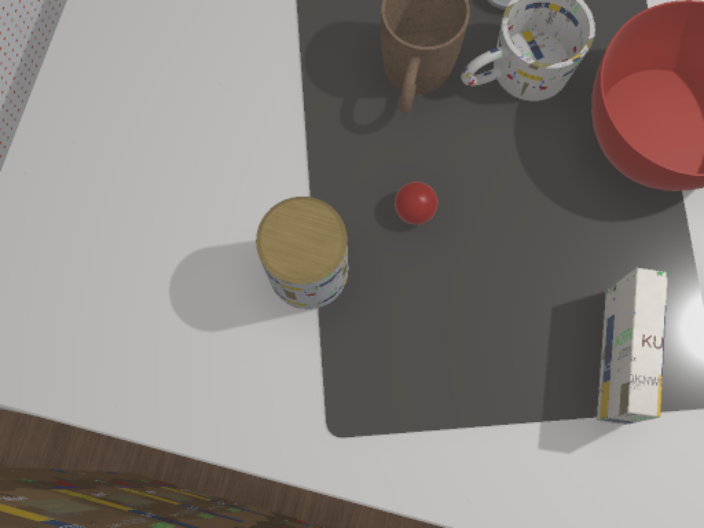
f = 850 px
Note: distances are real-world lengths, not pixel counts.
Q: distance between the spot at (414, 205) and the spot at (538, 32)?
Roughly 23.1 cm
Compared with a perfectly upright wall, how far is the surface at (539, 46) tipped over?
Roughly 90°
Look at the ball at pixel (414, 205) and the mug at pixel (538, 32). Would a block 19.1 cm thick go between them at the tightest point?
No
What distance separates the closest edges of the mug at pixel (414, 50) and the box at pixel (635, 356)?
Roughly 24.2 cm
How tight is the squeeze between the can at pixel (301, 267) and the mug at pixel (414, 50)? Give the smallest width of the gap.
Roughly 12.6 cm
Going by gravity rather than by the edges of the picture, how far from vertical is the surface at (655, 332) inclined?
Roughly 90°
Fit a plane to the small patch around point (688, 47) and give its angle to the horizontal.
Roughly 73°
